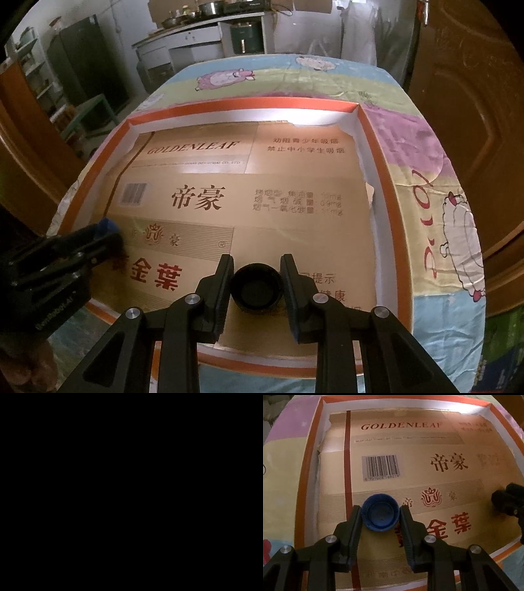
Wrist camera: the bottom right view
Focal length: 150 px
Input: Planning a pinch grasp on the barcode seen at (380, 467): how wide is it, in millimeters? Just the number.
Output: 36
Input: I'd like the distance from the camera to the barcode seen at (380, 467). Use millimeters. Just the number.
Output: 150
